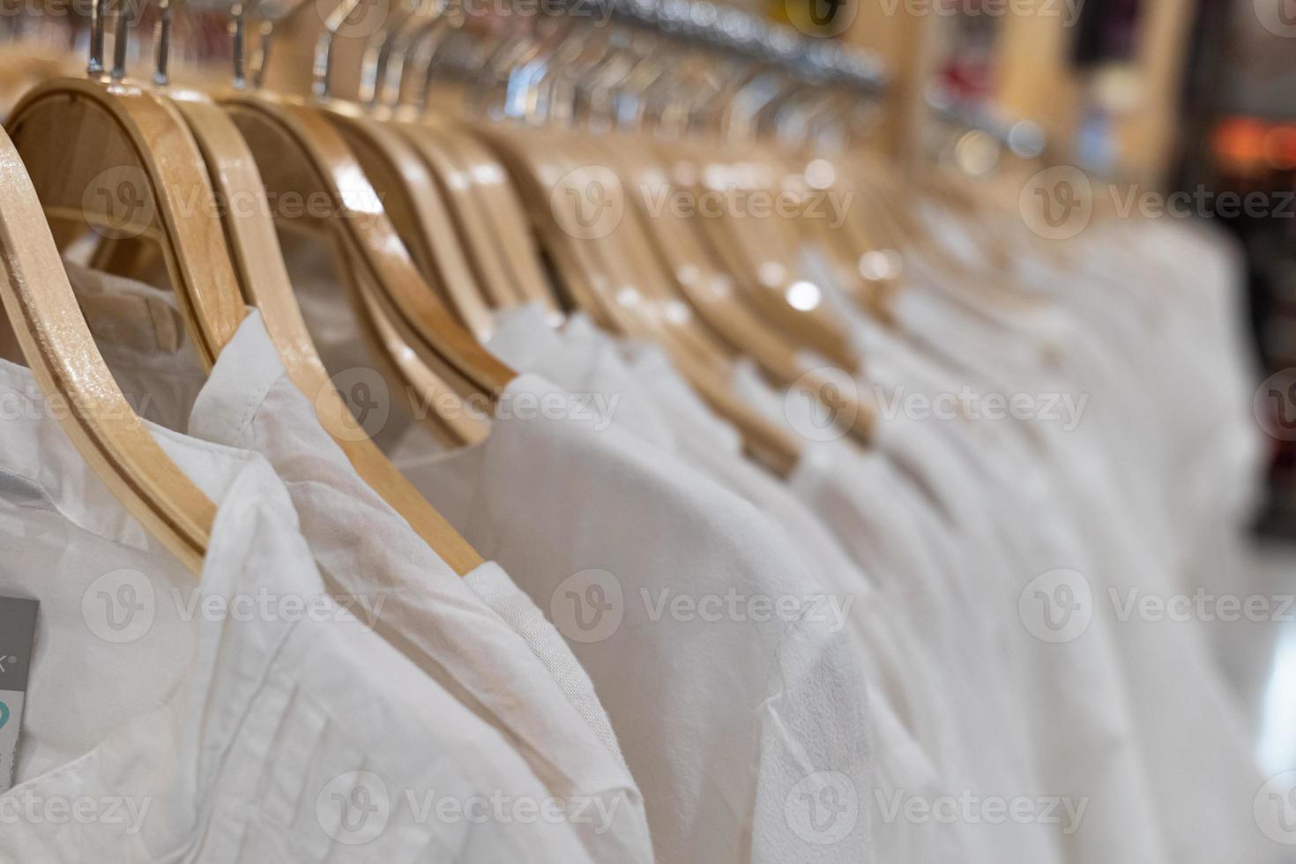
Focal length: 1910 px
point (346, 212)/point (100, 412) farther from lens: point (346, 212)
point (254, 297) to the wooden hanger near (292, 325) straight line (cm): 1.4
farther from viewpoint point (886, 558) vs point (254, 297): point (886, 558)
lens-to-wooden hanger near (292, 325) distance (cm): 53.1
